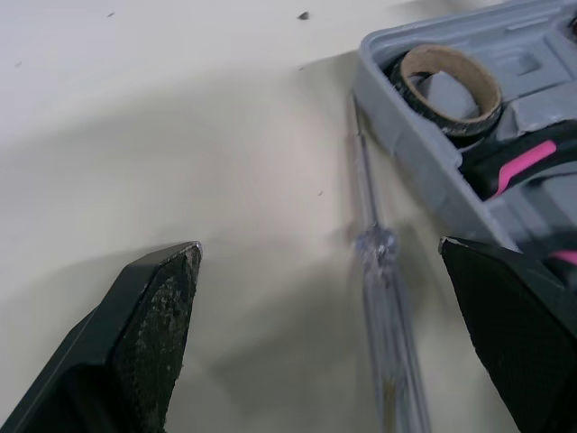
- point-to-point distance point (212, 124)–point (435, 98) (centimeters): 8
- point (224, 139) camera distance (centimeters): 12
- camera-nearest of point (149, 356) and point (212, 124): point (149, 356)
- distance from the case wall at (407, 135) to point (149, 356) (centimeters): 9
